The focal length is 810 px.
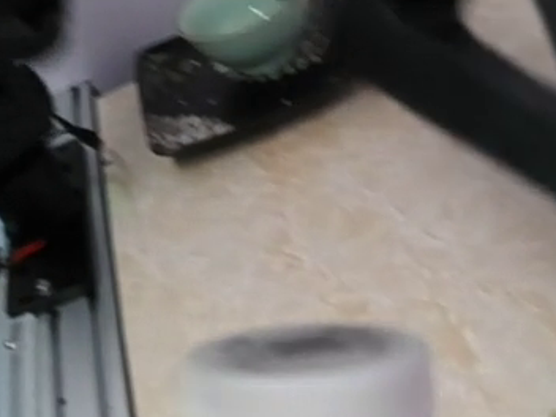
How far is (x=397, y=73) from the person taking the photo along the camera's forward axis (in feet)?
0.42

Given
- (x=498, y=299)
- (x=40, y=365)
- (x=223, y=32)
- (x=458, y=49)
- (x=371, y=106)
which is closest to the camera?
(x=458, y=49)

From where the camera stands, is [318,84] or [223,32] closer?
[318,84]

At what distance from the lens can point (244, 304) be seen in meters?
0.50

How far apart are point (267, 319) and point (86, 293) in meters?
0.15

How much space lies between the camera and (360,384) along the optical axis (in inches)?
2.71

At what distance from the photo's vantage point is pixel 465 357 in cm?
41.6

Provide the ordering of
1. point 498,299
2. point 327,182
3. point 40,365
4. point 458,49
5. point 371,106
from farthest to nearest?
point 371,106 > point 327,182 > point 40,365 > point 498,299 > point 458,49

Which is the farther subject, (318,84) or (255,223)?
(318,84)

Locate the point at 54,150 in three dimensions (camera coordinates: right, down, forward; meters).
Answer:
(-0.201, -0.051, 0.712)

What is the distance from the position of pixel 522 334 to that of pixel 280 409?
37.3 centimetres

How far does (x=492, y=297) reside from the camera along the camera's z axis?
43.9 cm

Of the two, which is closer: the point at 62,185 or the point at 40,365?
the point at 40,365

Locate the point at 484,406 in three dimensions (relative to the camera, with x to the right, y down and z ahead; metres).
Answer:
(0.103, 0.100, 0.390)

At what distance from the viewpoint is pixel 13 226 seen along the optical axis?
0.61 m

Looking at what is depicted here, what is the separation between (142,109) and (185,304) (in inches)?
8.47

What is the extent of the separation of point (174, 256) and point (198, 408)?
0.49 m

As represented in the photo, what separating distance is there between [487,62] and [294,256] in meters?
0.41

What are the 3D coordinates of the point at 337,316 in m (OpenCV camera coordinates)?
(0.034, 0.063, 0.467)

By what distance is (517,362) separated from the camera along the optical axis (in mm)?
402

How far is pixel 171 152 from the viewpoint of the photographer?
0.62 metres

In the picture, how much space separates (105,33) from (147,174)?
8.46 inches

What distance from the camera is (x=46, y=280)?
1.852ft
